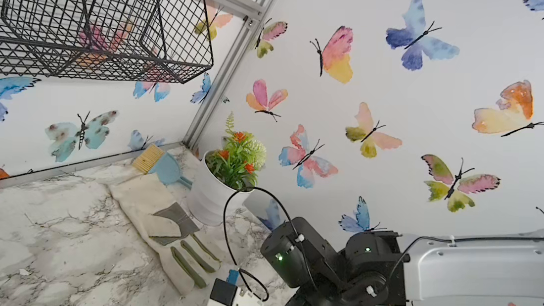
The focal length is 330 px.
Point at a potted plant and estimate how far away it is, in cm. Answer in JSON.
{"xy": [229, 168], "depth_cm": 68.5}
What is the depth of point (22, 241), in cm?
48.1
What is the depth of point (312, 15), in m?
0.794
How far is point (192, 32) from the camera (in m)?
0.688
